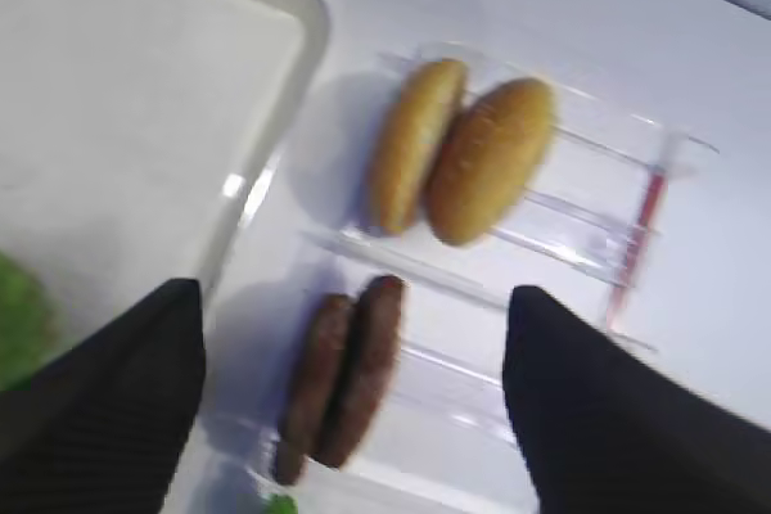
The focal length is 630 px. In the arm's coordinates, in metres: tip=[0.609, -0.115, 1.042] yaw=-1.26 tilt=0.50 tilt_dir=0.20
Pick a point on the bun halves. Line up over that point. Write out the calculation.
Bun halves: at (461, 161)
Where the gripper would land: (331, 280)
Gap right in the picture ≈ 0.060 m
Gap up in the picture ≈ 0.059 m
Picture right, in the arm's axes = (cos(yaw), sin(yaw)) = (cos(-1.26), sin(-1.26)) = (0.306, -0.952)
Picture up, in the arm's axes = (-sin(yaw), cos(yaw)) = (0.952, 0.306)
Move = gap right · picture right + gap up · picture up = 0.060 · (0.306, -0.952) + 0.059 · (0.952, 0.306) = (0.075, -0.039) m
Target = tip + move = (0.609, -0.115) + (0.075, -0.039) = (0.684, -0.154) m
Length of the move = √(0.075² + (-0.039)²) = 0.085 m
Already lined up (within 0.02 m)? 0.085 ≥ 0.02, so no
